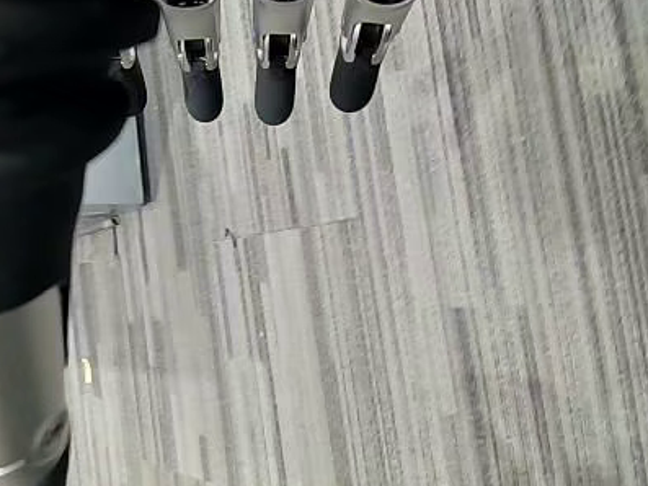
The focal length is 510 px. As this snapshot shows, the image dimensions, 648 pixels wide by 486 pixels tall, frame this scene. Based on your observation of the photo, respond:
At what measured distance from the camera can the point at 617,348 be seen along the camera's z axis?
588 mm

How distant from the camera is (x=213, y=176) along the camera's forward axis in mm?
882

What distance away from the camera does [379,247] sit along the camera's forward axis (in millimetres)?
719

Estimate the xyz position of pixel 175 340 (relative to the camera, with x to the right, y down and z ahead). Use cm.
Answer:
(-28.7, 18.9, 96.9)

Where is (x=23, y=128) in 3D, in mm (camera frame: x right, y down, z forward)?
(-35, -13, 55)

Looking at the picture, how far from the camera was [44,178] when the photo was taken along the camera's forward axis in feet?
0.197

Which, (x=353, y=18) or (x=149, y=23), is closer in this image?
(x=149, y=23)

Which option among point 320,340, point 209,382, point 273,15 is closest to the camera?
point 273,15

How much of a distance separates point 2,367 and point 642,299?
0.615 meters

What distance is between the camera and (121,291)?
3.460 ft

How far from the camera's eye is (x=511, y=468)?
2.136 ft

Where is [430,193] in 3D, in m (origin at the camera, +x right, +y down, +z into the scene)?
(0.127, -0.062, 0.677)

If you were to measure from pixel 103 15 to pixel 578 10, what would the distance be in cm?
62.9

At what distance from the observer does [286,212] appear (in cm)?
79.9

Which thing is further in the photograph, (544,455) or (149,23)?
(544,455)

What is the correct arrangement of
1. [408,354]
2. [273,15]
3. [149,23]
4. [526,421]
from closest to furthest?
[149,23] → [273,15] → [526,421] → [408,354]

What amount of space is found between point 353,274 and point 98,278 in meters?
0.654

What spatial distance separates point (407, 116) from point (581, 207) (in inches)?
8.67

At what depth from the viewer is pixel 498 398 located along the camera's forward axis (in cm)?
65.4

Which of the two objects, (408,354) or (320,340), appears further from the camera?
(320,340)

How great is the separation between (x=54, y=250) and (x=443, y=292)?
63.3 cm

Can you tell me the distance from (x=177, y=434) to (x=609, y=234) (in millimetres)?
795

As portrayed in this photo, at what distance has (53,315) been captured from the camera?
0.083m
